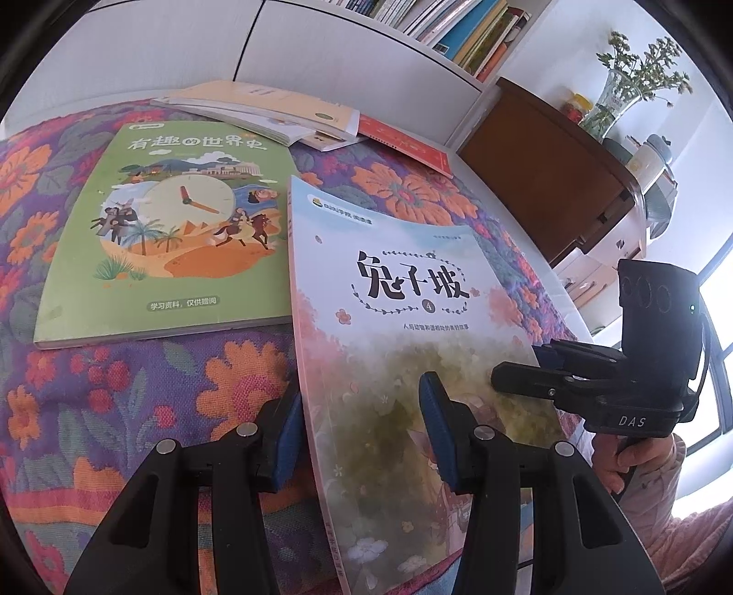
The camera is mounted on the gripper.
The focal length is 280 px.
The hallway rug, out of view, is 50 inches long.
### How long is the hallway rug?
The hallway rug is 50 inches long.

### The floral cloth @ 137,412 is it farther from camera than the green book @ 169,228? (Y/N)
N

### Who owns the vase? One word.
Unknown

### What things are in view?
Books, a floral cloth, black grippers, a hand, a brown cabinet, a shelf and a vase of flowers are in view.

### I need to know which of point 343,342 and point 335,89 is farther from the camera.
point 335,89

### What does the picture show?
A gripper's jaws are near a book with Chinese writing on a floral cloth, with another book beside it and a hand holding a second black gripper on the right.

